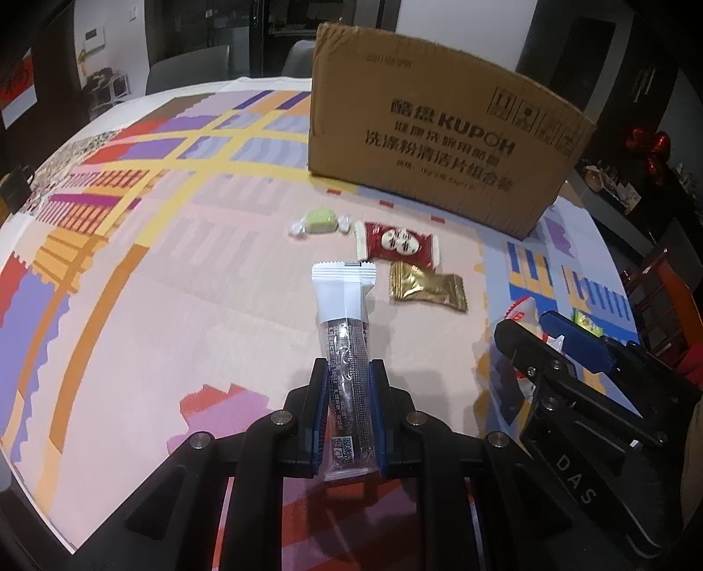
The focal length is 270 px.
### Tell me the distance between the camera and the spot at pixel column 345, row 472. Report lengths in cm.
10.0

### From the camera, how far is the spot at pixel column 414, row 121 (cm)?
17.3

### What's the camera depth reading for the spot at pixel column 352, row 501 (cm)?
11.4

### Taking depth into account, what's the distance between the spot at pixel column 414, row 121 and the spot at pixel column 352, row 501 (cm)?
25.7

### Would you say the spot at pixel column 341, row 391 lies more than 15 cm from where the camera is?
No.

